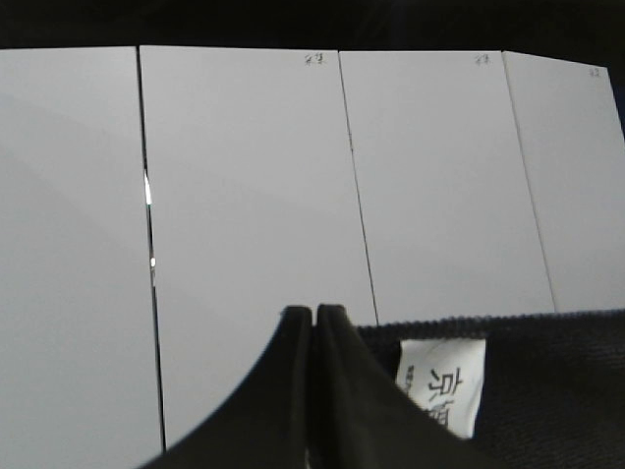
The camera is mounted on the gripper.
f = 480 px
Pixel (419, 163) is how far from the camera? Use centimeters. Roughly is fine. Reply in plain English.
Along the camera's viewing axis, pixel (419, 163) is 93 centimeters out.
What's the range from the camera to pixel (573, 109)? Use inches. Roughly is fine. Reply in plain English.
The camera is separated from pixel (573, 109) by 42 inches.
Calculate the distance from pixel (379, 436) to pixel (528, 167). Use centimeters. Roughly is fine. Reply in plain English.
Straight-line distance, pixel (379, 436) to pixel (528, 167): 105 centimeters.
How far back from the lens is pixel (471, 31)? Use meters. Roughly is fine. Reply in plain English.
From where the picture was taken, pixel (471, 31) is about 1.89 meters away.
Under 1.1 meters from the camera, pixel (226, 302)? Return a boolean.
true
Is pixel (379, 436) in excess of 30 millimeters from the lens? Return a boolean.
true
